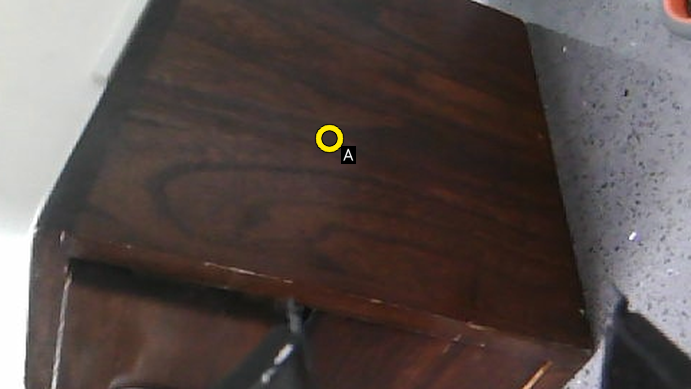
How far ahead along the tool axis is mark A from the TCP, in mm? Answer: 191
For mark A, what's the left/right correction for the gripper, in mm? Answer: left: 49
